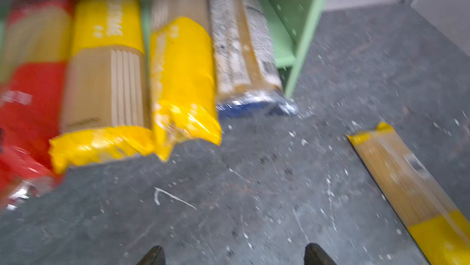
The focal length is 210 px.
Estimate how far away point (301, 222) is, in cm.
29.7
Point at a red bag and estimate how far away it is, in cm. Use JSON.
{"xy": [17, 124], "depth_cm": 16.5}
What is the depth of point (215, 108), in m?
0.203
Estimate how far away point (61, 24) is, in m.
0.241
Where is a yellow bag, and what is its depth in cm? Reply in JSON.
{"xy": [180, 48], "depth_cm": 21.1}
